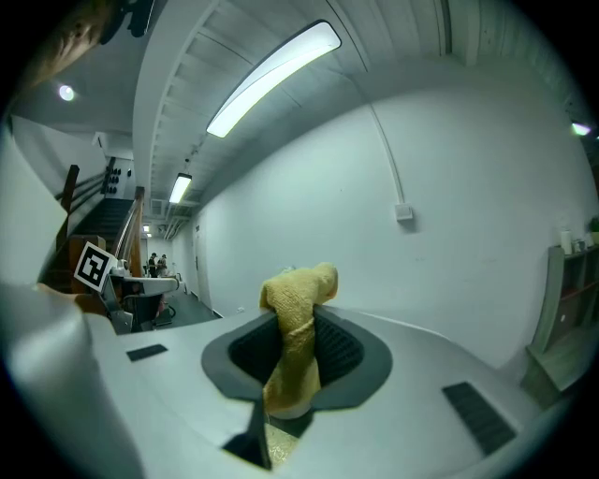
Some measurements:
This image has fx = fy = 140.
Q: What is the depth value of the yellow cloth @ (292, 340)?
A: Roughly 84 mm from the viewpoint.
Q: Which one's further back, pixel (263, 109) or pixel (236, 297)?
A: My answer is pixel (236, 297).
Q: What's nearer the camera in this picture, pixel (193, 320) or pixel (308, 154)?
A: Pixel (308, 154), I think.
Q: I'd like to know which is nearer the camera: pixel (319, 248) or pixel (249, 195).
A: Should be pixel (319, 248).
